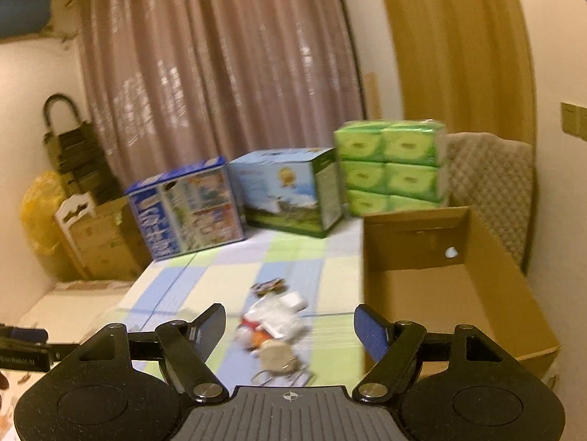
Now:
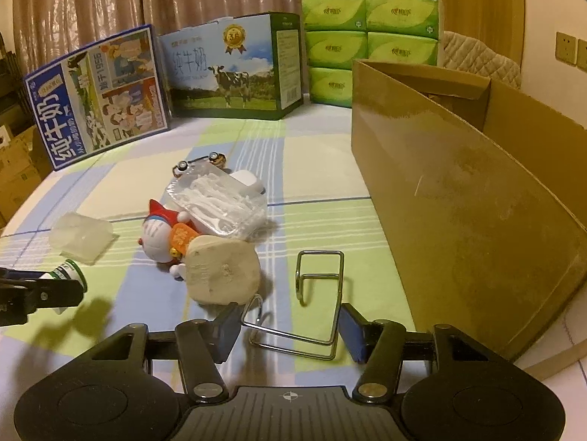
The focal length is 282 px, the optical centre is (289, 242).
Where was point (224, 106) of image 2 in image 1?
[284, 225]
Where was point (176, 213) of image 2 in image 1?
[256, 325]
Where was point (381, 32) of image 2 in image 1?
[395, 163]
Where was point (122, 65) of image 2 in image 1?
[206, 193]
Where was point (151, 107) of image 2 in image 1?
[230, 224]
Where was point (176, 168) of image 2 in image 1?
[254, 287]
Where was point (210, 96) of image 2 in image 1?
[273, 216]
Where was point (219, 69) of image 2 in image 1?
[278, 198]
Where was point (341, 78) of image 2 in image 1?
[369, 199]
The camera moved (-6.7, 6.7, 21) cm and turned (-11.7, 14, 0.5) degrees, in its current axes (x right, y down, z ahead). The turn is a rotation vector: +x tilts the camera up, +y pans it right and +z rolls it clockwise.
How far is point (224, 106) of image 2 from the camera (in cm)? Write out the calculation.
Same point in image 1: (284, 225)
Lens distortion: too large to triangulate
Depth ≈ 48.7 cm
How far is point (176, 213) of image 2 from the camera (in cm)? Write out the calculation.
Same point in image 1: (256, 325)
Lens distortion: too large to triangulate
Depth ≈ 21.8 cm
